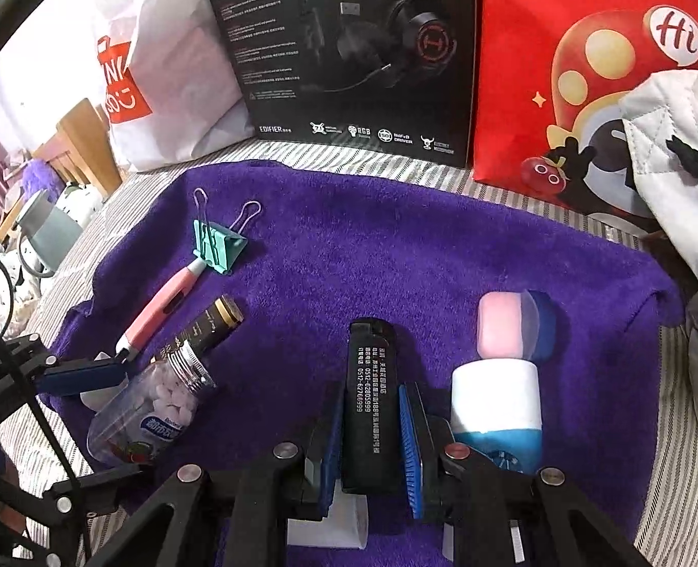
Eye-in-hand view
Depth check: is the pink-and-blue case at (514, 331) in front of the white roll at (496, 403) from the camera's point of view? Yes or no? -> no
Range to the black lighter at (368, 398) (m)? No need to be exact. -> 0.11 m
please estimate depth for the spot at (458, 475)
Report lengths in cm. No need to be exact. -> 7 cm
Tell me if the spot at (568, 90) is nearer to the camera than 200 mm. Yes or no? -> yes
